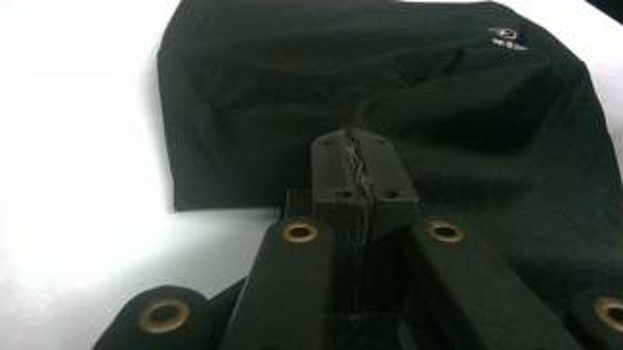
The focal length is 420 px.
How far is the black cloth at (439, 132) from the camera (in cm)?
26.6
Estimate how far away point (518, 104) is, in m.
0.284
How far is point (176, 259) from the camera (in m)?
0.189
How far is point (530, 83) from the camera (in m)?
0.295
